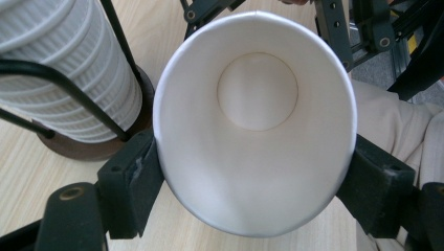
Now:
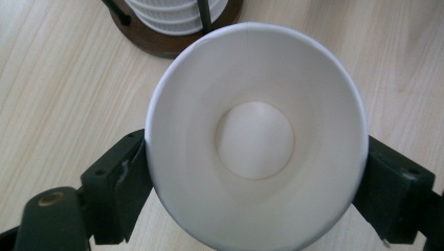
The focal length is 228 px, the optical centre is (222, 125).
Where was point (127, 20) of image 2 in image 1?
[50, 133]
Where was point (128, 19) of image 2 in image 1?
[51, 132]
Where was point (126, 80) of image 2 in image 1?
[50, 186]
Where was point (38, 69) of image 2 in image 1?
out of view
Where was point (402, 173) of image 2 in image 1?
on the gripper
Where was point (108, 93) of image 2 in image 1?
[30, 203]
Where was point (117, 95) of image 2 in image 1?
[41, 203]
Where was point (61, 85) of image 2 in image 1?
out of view
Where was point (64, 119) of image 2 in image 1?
out of view
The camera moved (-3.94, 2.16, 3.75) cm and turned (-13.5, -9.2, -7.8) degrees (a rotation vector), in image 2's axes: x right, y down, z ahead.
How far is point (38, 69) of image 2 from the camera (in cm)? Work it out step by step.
Same point in image 1: out of view, so can't triangulate
Estimated depth ≈ 17.9 cm
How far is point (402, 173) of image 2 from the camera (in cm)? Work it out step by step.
Same point in image 1: it moves with the camera, so can't triangulate
Estimated depth ≈ 6.3 cm
